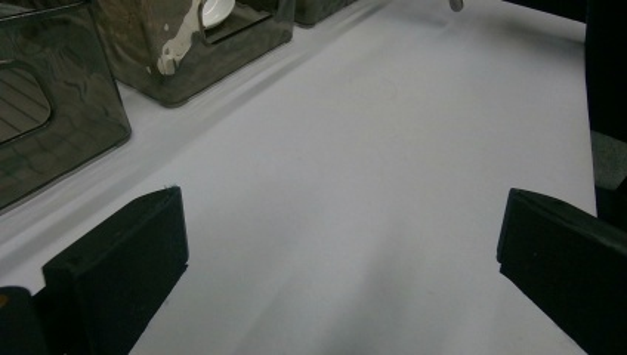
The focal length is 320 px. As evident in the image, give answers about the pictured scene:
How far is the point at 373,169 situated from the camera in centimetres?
20.4

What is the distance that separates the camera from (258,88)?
0.246m

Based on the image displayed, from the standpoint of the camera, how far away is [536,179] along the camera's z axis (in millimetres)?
217

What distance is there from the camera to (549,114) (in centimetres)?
27.3

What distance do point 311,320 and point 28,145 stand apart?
150mm

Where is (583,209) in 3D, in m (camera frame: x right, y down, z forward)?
(0.172, 0.020, 0.202)

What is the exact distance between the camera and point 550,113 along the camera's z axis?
275mm

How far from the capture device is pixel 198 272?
0.145 m

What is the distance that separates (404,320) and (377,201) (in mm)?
66

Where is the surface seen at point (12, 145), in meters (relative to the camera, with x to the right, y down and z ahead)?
(-0.132, -0.014, 0.140)

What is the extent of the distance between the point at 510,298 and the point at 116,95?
0.229 metres

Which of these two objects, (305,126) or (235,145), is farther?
(305,126)

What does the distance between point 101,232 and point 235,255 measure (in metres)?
0.095

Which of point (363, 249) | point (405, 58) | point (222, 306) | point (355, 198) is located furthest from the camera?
point (405, 58)

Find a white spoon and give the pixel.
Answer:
[219, 8]

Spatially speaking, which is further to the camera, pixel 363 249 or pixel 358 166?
pixel 358 166

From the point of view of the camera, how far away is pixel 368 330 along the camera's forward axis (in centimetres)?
13.8

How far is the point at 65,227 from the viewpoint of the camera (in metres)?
0.151
